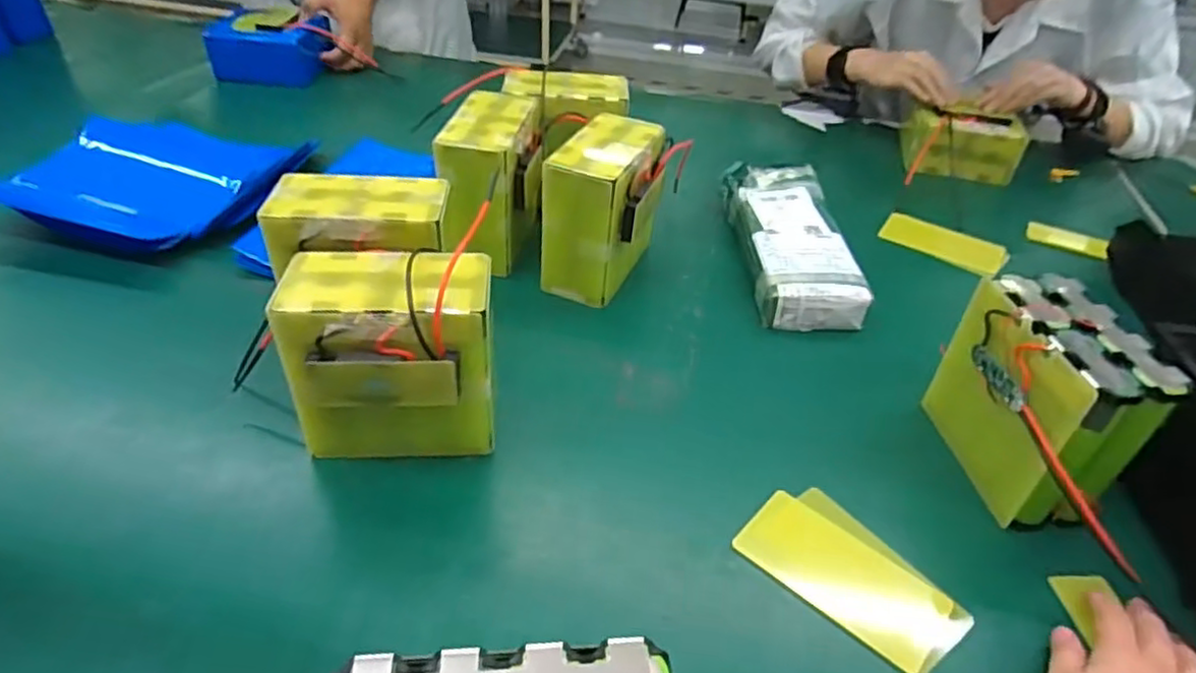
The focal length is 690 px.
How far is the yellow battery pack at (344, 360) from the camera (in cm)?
51.8
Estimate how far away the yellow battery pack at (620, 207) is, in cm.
71.4
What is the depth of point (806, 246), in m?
0.758
